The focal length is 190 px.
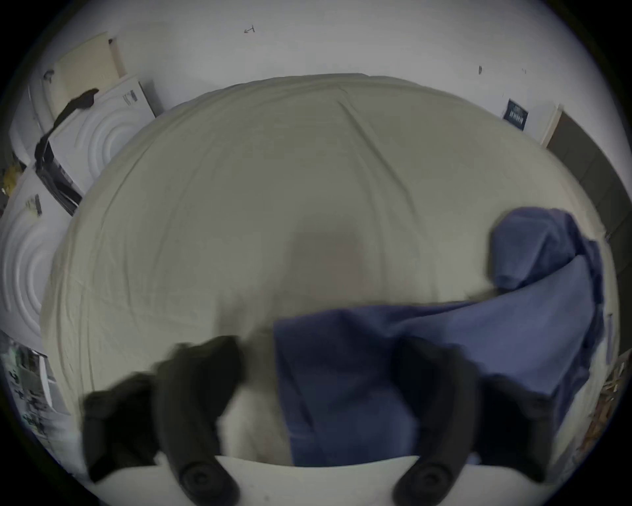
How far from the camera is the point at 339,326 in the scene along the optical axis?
0.111 metres

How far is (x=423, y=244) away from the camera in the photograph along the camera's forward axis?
13.9 centimetres

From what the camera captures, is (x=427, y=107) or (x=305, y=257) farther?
(x=427, y=107)

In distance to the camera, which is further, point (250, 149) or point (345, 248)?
point (250, 149)

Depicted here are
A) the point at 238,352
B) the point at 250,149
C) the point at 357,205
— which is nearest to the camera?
the point at 238,352

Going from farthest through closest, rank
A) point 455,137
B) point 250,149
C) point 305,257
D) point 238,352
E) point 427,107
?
point 427,107 > point 455,137 > point 250,149 > point 305,257 > point 238,352

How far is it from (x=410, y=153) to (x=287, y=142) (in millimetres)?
165

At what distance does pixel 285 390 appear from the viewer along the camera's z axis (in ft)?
0.304

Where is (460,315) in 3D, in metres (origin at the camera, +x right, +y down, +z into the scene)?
(0.102, 0.044, 0.102)

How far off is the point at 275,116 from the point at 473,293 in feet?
1.244

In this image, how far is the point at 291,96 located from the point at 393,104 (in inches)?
9.74

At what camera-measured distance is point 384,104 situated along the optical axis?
12.53 inches

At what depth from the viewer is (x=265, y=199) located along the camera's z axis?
0.166 m

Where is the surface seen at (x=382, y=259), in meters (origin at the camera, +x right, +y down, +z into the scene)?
(0.049, 0.004, 0.133)

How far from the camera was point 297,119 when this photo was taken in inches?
10.22

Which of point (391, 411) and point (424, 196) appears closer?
point (391, 411)

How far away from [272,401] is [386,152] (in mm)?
270

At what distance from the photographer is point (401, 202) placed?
0.525ft

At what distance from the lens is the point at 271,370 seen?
0.100 metres

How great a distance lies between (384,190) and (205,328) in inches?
7.60

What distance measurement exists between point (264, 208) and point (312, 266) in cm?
7.2

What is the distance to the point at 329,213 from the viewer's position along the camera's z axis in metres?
0.155

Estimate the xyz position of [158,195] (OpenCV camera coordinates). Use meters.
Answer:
(-0.213, -0.078, 0.186)
